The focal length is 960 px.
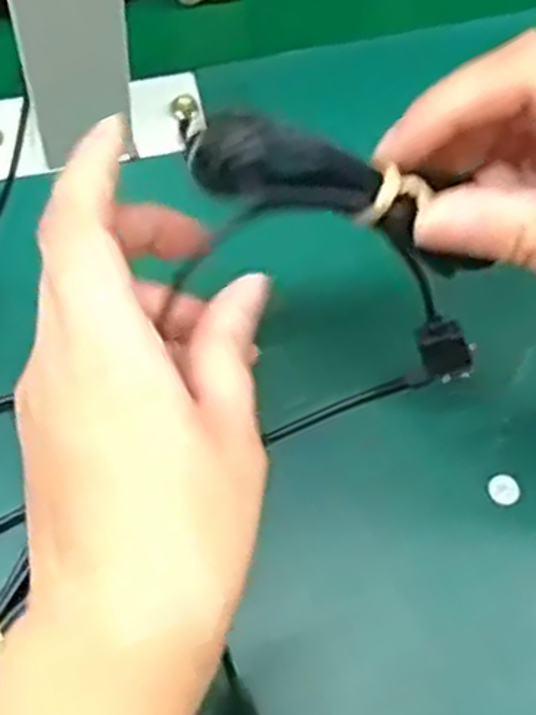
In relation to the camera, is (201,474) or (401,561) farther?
(401,561)

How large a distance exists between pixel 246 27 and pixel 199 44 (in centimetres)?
2.6

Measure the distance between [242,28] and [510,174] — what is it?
9.74 inches

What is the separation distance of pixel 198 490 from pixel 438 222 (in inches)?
3.59

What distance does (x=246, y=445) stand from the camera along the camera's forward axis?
0.253 m

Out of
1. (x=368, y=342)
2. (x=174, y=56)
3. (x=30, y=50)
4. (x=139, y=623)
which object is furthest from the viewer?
(x=174, y=56)

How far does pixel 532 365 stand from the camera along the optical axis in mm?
373

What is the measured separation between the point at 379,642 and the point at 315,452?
7.2 centimetres

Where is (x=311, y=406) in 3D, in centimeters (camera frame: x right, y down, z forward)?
(1.6, 1.8, 37.0)

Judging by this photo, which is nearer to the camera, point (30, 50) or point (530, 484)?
point (30, 50)

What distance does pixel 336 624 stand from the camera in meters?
0.371

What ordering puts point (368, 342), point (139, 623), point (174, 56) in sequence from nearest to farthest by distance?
point (139, 623) → point (368, 342) → point (174, 56)

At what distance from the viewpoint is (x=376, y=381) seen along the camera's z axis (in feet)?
1.217

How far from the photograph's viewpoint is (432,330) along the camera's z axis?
0.315 metres

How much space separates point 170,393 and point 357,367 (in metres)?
0.148

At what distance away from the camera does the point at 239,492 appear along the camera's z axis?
0.801ft

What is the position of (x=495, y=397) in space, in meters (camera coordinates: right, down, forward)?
(0.084, 0.014, 0.373)

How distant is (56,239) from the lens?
0.237 m

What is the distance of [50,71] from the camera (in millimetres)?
328

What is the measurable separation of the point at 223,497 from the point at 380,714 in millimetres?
169

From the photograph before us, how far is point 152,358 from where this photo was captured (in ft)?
0.770

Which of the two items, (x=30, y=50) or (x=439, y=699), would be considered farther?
(x=439, y=699)

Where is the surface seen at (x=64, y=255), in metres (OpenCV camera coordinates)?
(-0.051, -0.025, 0.236)
